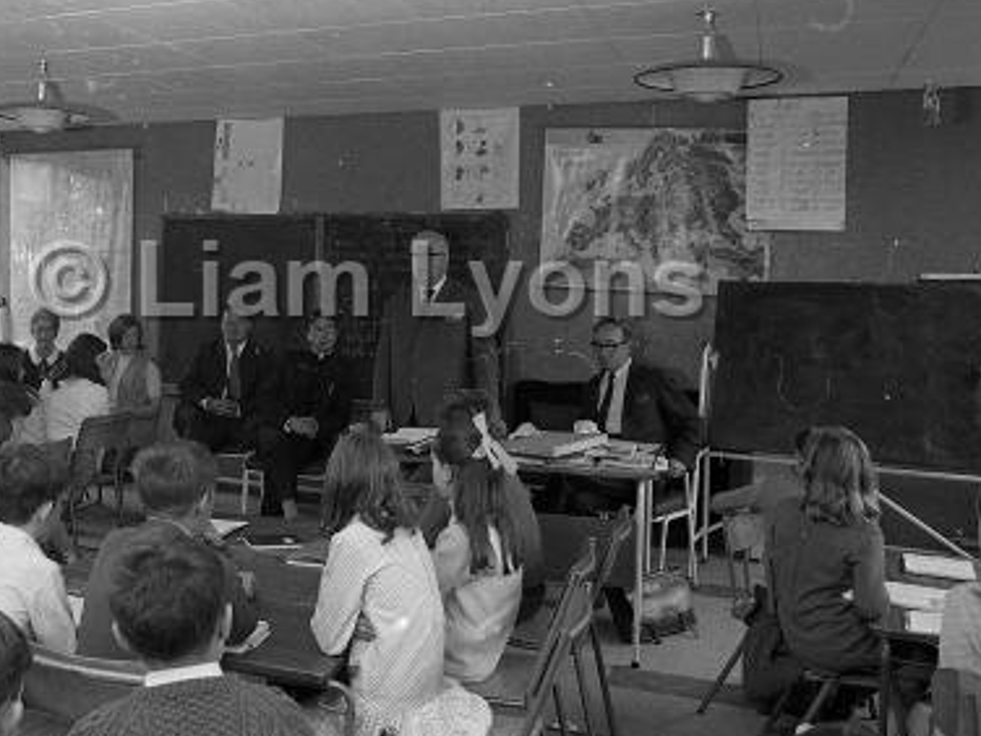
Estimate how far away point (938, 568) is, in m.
3.389
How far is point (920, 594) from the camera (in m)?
3.059
